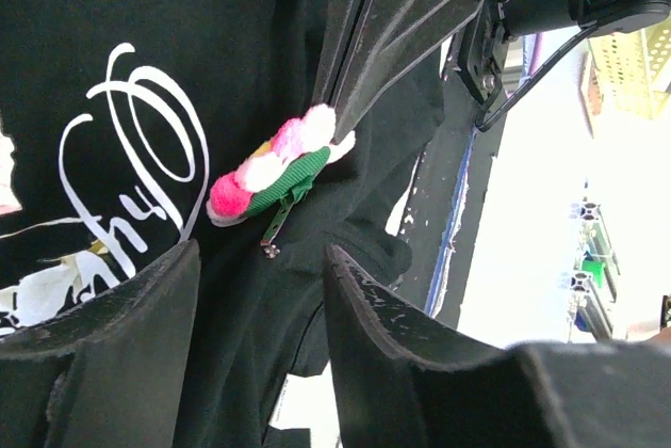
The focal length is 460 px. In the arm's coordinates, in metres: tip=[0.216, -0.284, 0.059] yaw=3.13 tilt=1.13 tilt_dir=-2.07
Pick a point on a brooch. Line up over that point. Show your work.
Brooch: pixel (271, 175)
Where the gripper would land: (179, 245)
Gap right in the picture ≈ 0.005 m
Gap up in the picture ≈ 0.026 m
Picture right, in the arm's axes = (cos(yaw), sin(yaw)) = (cos(3.13), sin(3.13)) = (-1.000, 0.012)
Picture up, in the arm's axes = (-sin(yaw), cos(yaw)) = (-0.012, -1.000)
Move = gap right · picture right + gap up · picture up = 0.005 · (-1.000, 0.012) + 0.026 · (-0.012, -1.000) = (-0.005, -0.026) m
Target = tip + move = (0.216, -0.284) + (-0.005, -0.026) = (0.211, -0.310) m
Length of the move = √((-0.005)² + (-0.026)²) = 0.026 m
Lined up to begin with (within 0.02 m)? 0.026 ≥ 0.02, so no
